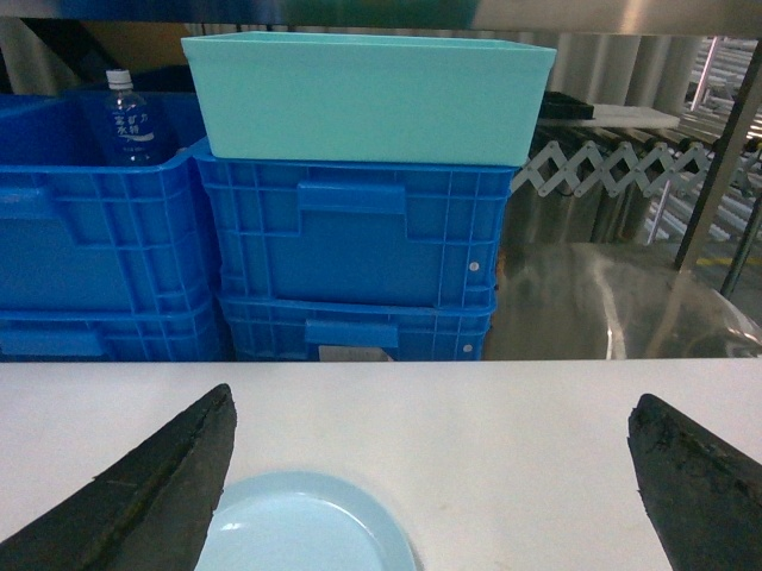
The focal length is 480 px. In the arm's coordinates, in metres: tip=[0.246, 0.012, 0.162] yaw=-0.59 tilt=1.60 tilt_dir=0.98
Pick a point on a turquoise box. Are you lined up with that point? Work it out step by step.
Turquoise box: pixel (363, 96)
Going straight down, the gripper lands: below the picture
Gap right in the picture: about -0.035 m
Gap up in the picture: about 0.369 m
Picture right, in the arm's axes = (cos(yaw), sin(yaw)) = (cos(-0.59), sin(-0.59)) = (0.831, -0.556)
Picture up, in the arm's axes = (-sin(yaw), cos(yaw)) = (0.556, 0.831)
Move = gap right * picture right + gap up * picture up = -0.035 * (0.831, -0.556) + 0.369 * (0.556, 0.831) = (0.176, 0.326) m
Goal = tip + move = (0.246, 0.012) + (0.176, 0.326) = (0.422, 0.338) m
Length of the move = sqrt(0.176^2 + 0.326^2) = 0.370 m
Lined up (within 0.02 m)? 0.370 >= 0.02, so no
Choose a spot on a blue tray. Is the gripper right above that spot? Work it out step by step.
Blue tray: pixel (303, 526)
Going straight down, the gripper lands: below the picture
Gap right in the picture: about -0.069 m
Gap up in the picture: about 0.149 m
Picture right, in the arm's axes = (cos(yaw), sin(yaw)) = (cos(-0.59), sin(-0.59)) = (0.831, -0.556)
Picture up, in the arm's axes = (-sin(yaw), cos(yaw)) = (0.556, 0.831)
Move = gap right * picture right + gap up * picture up = -0.069 * (0.831, -0.556) + 0.149 * (0.556, 0.831) = (0.026, 0.162) m
Goal = tip + move = (0.246, 0.012) + (0.026, 0.162) = (0.272, 0.174) m
Length of the move = sqrt(0.026^2 + 0.162^2) = 0.164 m
Lined up (within 0.02 m)? 0.164 >= 0.02, so no
